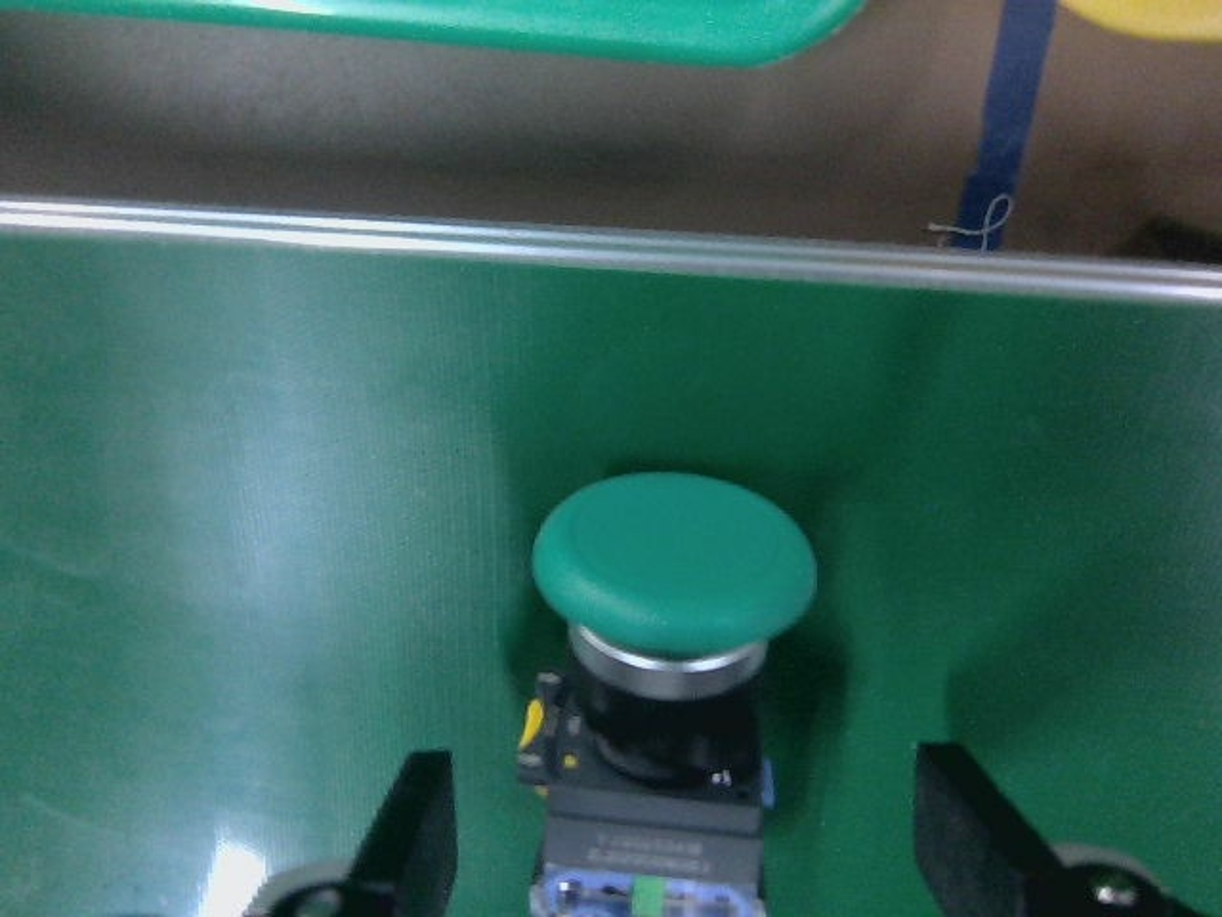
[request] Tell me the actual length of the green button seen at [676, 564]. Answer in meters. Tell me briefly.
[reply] Approximately 0.041 metres.
